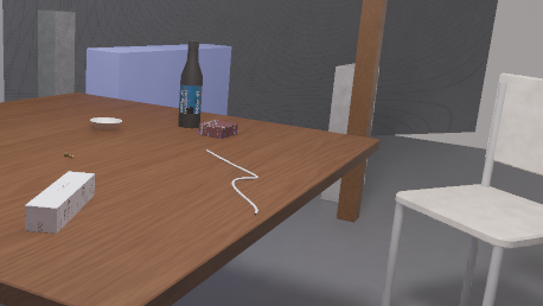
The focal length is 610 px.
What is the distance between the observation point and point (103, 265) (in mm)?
739

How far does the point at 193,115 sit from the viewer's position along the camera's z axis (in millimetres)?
1627

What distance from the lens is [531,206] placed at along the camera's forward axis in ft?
6.460

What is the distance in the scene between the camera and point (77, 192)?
90.1 cm

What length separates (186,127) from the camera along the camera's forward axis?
5.349 feet

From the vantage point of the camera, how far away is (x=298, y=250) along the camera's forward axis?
8.673 ft

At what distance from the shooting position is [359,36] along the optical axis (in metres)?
2.914

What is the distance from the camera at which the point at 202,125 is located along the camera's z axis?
1.548 meters

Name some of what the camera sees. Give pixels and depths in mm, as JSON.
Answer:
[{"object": "bottle", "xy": [191, 89], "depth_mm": 1608}, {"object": "box", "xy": [59, 203], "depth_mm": 830}]
